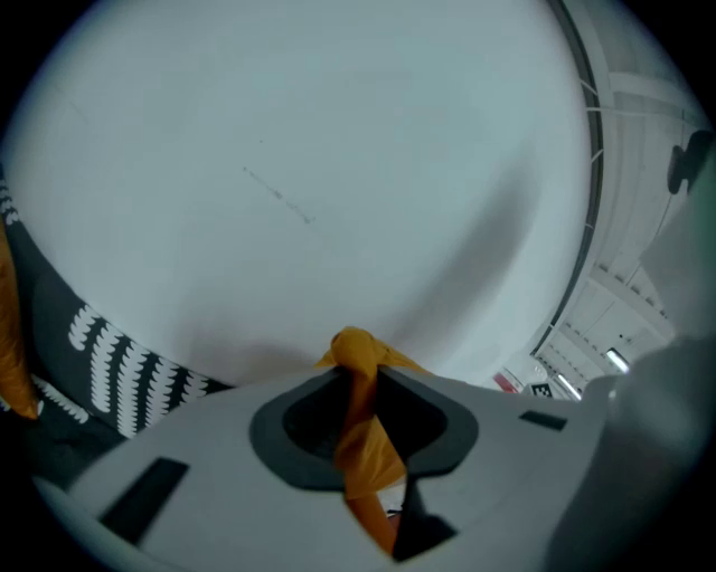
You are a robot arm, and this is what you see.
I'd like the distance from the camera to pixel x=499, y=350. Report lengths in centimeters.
Maybe 84.9 cm.
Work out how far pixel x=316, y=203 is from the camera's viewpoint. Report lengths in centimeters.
Maybe 17.9 cm.
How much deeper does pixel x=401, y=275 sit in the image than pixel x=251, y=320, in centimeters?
5.6 cm.
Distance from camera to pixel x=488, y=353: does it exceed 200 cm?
no
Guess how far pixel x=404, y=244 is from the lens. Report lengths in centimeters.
Roughly 24.7 cm.
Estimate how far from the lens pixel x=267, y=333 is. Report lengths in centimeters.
Looks like 23.9 cm.
